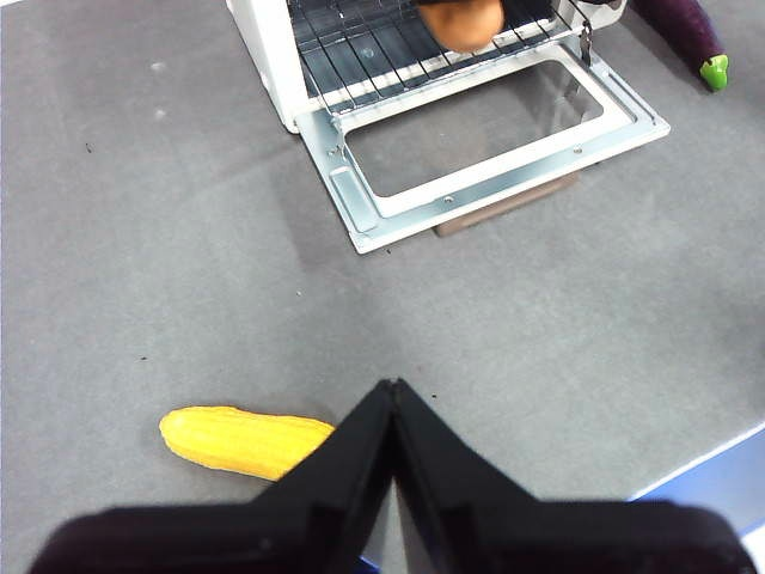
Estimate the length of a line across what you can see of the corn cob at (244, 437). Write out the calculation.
True size ≈ 4.1 cm
Edge pixels: (240, 472), (248, 411)
Apparent size = √((248 - 240)² + (472 - 411)²) = 62 px
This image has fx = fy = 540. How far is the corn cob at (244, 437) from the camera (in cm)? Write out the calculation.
Depth = focal length · true size / apparent size = 540 · 4.1 / 62 = 35.7 cm
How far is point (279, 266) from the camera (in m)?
0.476
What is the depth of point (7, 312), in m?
0.467
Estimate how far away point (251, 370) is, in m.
0.432
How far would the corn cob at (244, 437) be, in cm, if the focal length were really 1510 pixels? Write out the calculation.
Depth = focal length · true size / apparent size = 1510 · 4.1 / 62 = 99.9 cm
